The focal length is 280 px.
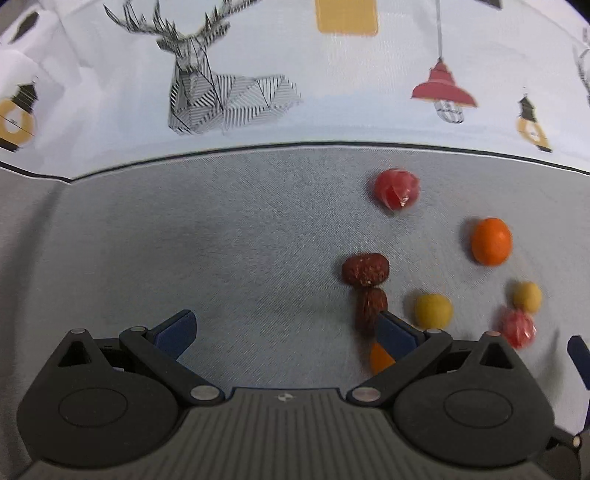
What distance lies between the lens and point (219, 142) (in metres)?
0.22

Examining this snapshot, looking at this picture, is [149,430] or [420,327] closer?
[149,430]

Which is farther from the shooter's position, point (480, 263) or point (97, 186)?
point (97, 186)

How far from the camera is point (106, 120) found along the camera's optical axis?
226mm

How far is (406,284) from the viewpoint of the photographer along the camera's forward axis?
0.18 m

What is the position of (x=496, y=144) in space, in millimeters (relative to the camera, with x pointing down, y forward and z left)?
(-106, 209, -215)

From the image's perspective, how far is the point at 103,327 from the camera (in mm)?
171

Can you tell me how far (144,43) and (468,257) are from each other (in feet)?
1.21

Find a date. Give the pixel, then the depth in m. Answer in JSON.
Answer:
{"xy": [371, 305], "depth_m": 0.165}

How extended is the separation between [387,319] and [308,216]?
9.6 cm

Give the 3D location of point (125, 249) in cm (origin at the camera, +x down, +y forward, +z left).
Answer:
(0.2, 19.1, 12.9)

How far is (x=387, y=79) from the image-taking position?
0.715ft

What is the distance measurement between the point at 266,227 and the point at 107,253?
0.439 ft

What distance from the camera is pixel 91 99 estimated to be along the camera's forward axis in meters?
0.22

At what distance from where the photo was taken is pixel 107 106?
0.23 metres

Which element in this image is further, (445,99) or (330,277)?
(445,99)

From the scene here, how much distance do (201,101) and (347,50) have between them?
0.15 m

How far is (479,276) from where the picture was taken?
6.82 inches

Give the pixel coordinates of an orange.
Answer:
(380,358)
